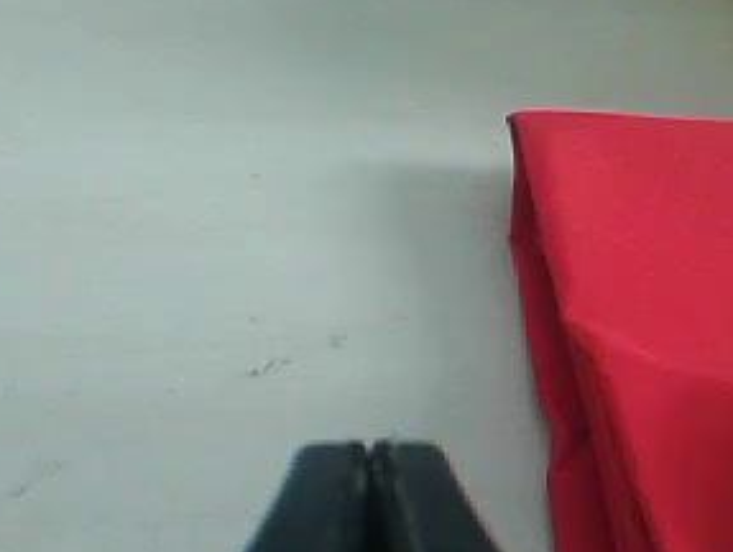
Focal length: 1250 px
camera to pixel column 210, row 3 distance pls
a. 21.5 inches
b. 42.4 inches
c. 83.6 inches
a.
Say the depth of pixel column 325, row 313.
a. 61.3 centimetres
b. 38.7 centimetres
b.
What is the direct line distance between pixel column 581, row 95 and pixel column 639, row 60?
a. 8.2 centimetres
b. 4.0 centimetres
b.
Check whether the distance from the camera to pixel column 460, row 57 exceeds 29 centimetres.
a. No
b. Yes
b.
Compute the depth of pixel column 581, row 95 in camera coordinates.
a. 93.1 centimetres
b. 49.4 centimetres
b.
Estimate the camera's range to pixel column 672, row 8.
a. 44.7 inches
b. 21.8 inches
b.
